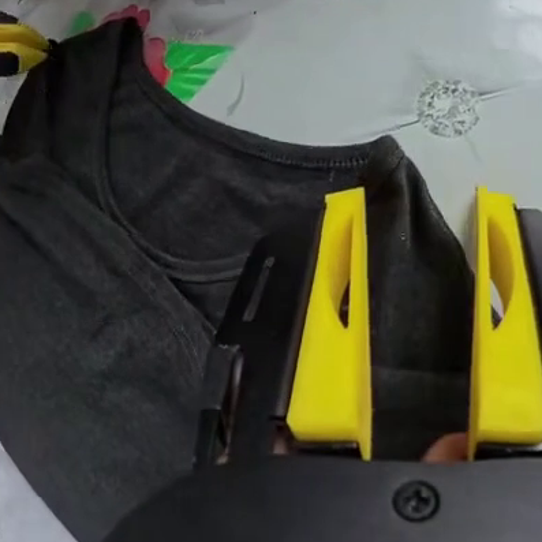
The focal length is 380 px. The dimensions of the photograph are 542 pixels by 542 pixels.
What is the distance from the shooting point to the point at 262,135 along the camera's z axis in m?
0.233

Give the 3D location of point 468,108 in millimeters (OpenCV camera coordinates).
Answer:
(104, -88, 175)

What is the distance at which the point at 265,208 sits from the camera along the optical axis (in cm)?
22.7

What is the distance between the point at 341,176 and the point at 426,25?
0.361 ft

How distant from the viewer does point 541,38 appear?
0.153 metres

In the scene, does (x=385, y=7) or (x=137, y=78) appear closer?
(x=385, y=7)

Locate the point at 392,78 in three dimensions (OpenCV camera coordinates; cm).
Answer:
(6.6, -11.2, 19.6)

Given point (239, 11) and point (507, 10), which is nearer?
point (507, 10)

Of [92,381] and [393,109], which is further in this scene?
[92,381]

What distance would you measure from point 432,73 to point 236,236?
0.495 feet

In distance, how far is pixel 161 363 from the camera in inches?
9.82

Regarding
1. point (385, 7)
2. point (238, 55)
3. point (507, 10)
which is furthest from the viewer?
point (238, 55)

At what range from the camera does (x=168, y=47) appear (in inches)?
11.20

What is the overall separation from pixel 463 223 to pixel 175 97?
0.721 ft

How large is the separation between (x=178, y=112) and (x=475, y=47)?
20.6 cm

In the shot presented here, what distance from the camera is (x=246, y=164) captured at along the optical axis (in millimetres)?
235

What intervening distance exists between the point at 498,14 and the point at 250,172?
0.599 feet

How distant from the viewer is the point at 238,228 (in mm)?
236

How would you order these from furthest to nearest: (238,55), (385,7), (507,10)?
(238,55) > (385,7) > (507,10)

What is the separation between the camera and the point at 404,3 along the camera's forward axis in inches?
7.61

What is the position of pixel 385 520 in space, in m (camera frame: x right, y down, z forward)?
(0.013, 0.035, 0.047)

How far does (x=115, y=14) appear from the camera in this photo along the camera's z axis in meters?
0.332

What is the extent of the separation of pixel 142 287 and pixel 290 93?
16.1 cm
